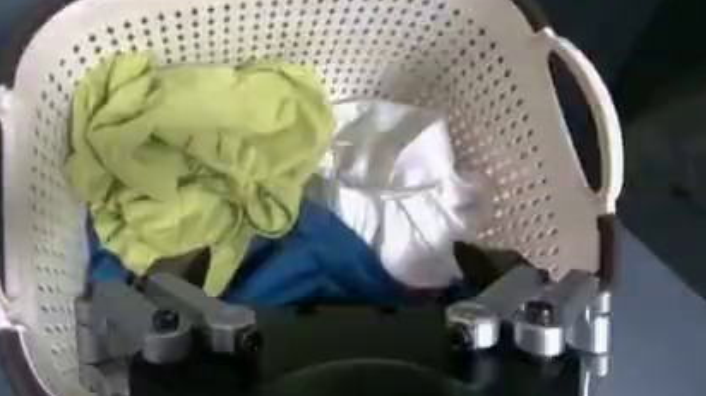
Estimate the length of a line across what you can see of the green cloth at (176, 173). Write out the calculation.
True span ≈ 19.6 cm
Edge pixels: (67, 166), (304, 182)
Span in pixels = √((304 - 67)² + (182 - 166)²) = 238 px
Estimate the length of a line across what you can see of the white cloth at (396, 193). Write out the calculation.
True span ≈ 13.4 cm
Edge pixels: (378, 252), (424, 110)
Span in pixels = √((424 - 378)² + (252 - 110)²) = 149 px
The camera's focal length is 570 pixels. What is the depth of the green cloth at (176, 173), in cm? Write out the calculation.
Depth = focal length · true span / span in pixels = 570 · 19.6 / 238 = 46.9 cm
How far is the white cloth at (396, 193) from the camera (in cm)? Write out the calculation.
Depth = focal length · true span / span in pixels = 570 · 13.4 / 149 = 51.3 cm
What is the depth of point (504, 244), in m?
0.471
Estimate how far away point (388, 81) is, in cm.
56.2
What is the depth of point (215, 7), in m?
0.443
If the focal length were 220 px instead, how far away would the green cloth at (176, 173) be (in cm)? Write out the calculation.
Depth = focal length · true span / span in pixels = 220 · 19.6 / 238 = 18.1 cm
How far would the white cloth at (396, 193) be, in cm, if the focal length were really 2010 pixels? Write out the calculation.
Depth = focal length · true span / span in pixels = 2010 · 13.4 / 149 = 180.8 cm
